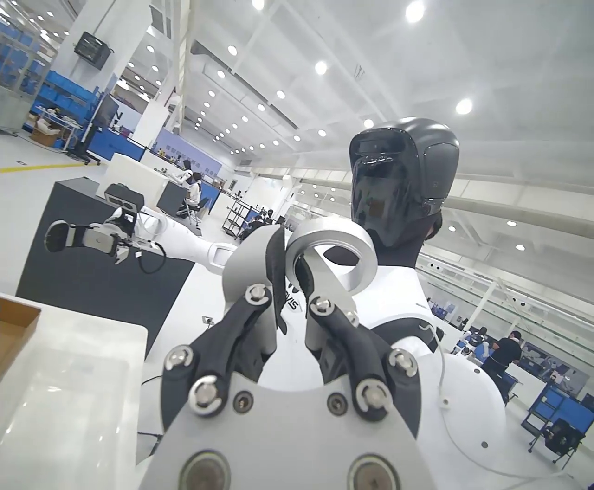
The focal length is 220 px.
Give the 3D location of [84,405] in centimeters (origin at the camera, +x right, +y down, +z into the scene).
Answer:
(-45.4, 34.9, 44.7)

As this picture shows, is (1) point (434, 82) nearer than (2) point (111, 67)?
Yes

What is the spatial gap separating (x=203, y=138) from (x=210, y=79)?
5.860 feet

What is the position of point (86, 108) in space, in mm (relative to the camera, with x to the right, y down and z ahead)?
(-4497, -3086, 4543)

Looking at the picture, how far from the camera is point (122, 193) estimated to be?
0.444 m

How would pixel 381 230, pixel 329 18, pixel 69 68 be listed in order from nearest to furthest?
1. pixel 381 230
2. pixel 329 18
3. pixel 69 68

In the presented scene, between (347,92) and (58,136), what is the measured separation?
6609 millimetres

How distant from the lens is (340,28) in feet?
12.717

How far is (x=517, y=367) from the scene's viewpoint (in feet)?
14.376

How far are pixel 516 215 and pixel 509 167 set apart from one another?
1.171 meters

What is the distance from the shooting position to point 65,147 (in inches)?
182.14

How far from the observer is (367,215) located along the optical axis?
1.375ft

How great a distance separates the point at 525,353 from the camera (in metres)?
4.937

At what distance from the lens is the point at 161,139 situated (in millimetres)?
6682

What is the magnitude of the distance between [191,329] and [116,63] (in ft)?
20.204

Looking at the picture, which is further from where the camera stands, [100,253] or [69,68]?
[69,68]

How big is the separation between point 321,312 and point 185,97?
9.213m

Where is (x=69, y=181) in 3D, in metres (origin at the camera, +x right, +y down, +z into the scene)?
(-1.102, -0.335, 1.042)

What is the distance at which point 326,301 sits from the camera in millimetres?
89

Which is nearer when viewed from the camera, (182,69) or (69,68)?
(69,68)

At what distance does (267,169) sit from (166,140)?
327.6cm

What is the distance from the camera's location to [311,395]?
0.060m

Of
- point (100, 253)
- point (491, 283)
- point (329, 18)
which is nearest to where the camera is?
point (100, 253)
